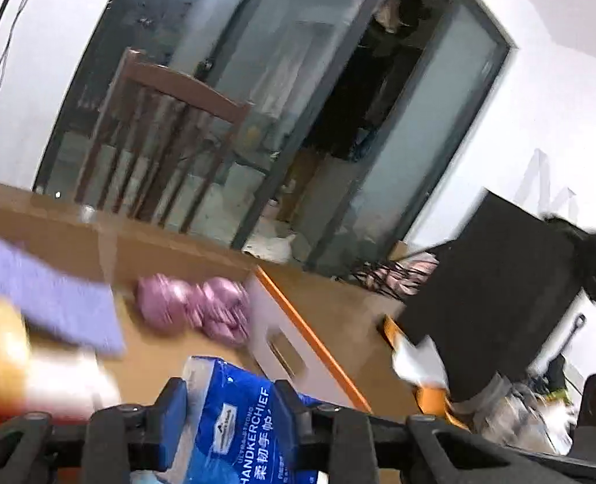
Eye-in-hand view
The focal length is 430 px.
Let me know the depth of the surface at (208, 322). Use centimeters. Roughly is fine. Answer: 43 cm
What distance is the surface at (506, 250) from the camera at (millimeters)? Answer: 681 mm
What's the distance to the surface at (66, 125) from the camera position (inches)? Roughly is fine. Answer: 66 in
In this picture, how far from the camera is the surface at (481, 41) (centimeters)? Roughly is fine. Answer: 252 cm
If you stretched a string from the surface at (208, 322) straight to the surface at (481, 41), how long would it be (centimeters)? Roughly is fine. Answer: 288 cm
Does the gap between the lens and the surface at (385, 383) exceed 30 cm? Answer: Yes
